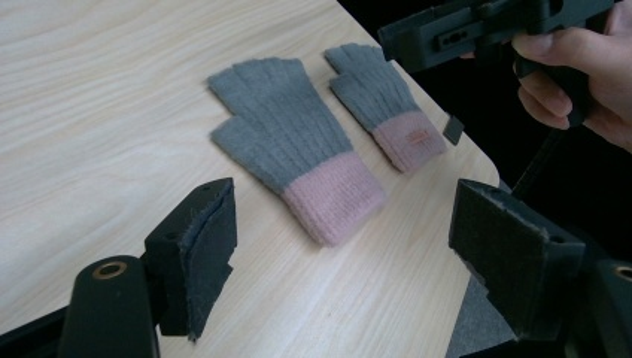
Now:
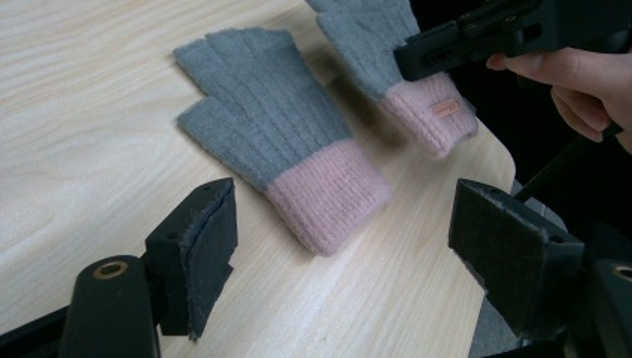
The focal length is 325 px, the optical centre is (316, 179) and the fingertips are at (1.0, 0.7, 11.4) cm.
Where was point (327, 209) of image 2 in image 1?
[332, 209]
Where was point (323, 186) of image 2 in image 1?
[329, 190]
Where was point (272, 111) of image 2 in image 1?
[286, 127]
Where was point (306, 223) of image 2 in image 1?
[315, 219]
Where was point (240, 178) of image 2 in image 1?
[261, 182]
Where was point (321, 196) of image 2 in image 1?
[327, 198]
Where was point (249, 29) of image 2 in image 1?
[267, 58]
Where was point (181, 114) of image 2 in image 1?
[214, 129]
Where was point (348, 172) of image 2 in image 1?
[349, 178]
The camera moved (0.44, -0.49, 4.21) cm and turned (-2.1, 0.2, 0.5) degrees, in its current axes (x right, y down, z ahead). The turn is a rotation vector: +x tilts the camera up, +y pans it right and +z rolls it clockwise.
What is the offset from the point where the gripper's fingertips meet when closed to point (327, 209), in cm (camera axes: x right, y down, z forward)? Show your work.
In image 1: (332, 209)
Lens distortion: small
Corrected for the turn = (332, 209) rotated by (2.1, -0.2, -0.5) degrees = (331, 197)
Shift in y = 197 - 209 = -12 px
Pixels from centre = 197 - 179 = 18 px
Depth = (focal length * move down - pixels from centre * move ahead) / shift = (325 * (-0.49) - 18 * 4.21) / (-12) = (-159.25 - 75.78) / (-12) = -235.03 / (-12) = 19.6 cm
Right of the camera = (x - centre x) * depth / focal length = (327 - 316) * 19.6 / 325 = 0.7 cm
Down from the camera = (y - centre y) * depth / focal length = (209 - 179) * 19.6 / 325 = 1.8 cm
From the fingertips = (right, down, depth) - fingertips = (0.7, 1.8, 19.6) - (1.0, 0.7, 11.4) = (-0.3, 1.1, 8.2) cm
If I closed now, would that point be between the fingertips? no
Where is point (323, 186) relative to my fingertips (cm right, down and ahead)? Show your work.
In image 1: (329, 190)
Lens distortion: small
Corrected for the turn = (329, 190) rotated by (2.1, -0.2, -0.5) degrees = (328, 178)
Shift in y = 178 - 186 = -8 px, too small to triangulate
Depth by eye ≈ 19.5 cm
Right of the camera = (x - centre x) * depth / focal length = (323 - 316) * 19.5 / 325 = 0.4 cm
Down from the camera = (y - centre y) * depth / focal length = (186 - 179) * 19.5 / 325 = 0.4 cm
From the fingertips = (right, down, depth) - fingertips = (0.4, 0.4, 19.5) - (1.0, 0.7, 11.4) = (-0.6, -0.3, 8.1) cm
If I closed now, would that point be between the fingertips? no
